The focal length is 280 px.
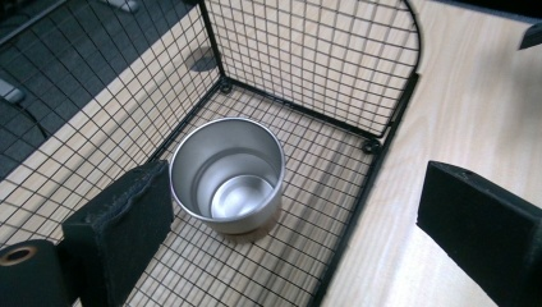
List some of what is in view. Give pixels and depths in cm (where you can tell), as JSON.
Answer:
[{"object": "basket", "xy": [307, 58]}, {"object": "cup", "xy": [228, 173], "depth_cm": 26.3}]

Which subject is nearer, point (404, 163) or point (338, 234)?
point (338, 234)

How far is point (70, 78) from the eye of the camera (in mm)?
1154

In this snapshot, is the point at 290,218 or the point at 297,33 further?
the point at 297,33

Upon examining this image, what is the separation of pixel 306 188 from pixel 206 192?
3.73 inches

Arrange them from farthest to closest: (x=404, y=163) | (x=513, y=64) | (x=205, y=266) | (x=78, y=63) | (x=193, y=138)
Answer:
(x=78, y=63)
(x=513, y=64)
(x=404, y=163)
(x=205, y=266)
(x=193, y=138)

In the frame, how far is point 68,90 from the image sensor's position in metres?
1.107

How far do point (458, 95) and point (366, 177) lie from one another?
0.524 ft

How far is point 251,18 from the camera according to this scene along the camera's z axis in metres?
0.417

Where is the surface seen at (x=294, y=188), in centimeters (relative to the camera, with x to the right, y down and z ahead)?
(2.4, 3.5, 27.1)

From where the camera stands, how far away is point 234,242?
0.803ft

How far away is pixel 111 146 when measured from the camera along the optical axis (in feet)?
1.026

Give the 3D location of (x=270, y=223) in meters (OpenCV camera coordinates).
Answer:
(0.000, 0.054, 0.214)

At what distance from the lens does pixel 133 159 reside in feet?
0.985

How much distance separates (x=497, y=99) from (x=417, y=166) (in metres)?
0.138

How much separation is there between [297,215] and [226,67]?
0.719ft

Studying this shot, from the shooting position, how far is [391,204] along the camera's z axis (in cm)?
25.8

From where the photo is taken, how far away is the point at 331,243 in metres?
0.242
